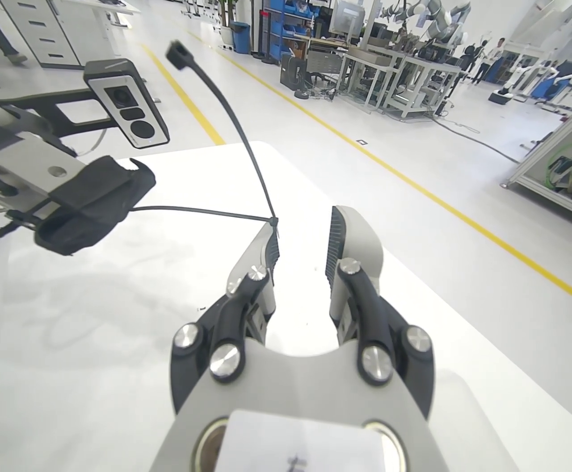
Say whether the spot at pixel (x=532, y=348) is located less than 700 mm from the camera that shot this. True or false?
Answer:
False.
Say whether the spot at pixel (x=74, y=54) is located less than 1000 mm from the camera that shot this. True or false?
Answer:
False.
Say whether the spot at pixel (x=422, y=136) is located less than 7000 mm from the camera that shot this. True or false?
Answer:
True.
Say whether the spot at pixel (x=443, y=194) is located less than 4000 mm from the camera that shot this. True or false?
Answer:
True.
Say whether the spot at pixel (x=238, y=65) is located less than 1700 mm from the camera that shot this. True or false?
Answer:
False.
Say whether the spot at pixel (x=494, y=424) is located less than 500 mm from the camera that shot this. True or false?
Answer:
True.
